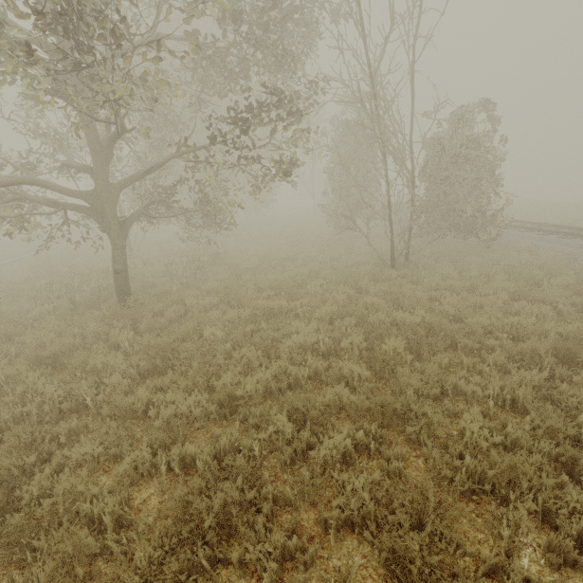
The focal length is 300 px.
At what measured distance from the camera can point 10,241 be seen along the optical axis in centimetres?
2236

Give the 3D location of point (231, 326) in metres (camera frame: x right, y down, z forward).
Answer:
(-1.34, 0.79, 6.87)

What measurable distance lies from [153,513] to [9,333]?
22.1 ft

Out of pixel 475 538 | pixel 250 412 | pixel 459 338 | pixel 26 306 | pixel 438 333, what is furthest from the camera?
pixel 26 306

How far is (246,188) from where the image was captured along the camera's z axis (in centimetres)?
2357

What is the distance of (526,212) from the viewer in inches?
897

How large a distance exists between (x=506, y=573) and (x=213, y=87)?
40.1 ft

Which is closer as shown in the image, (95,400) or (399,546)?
(399,546)

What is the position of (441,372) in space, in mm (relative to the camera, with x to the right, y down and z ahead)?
(2467, 1326, 4950)

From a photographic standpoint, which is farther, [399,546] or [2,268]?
[2,268]

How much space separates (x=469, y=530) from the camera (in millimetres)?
3082

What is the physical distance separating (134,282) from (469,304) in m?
10.8

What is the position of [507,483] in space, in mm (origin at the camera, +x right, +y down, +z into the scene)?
(2540, 2259, 3519)

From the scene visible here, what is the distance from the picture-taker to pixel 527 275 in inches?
352

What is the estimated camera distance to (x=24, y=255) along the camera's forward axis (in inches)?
677

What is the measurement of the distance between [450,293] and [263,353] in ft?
20.0

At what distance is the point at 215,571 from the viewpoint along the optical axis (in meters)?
2.89

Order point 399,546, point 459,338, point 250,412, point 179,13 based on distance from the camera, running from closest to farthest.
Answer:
point 399,546 < point 250,412 < point 459,338 < point 179,13

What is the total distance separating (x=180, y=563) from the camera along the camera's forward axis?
9.13 ft

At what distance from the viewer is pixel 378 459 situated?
155 inches

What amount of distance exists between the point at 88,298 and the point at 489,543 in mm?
10224

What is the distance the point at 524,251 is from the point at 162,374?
1412 cm

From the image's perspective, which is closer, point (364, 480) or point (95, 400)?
point (364, 480)
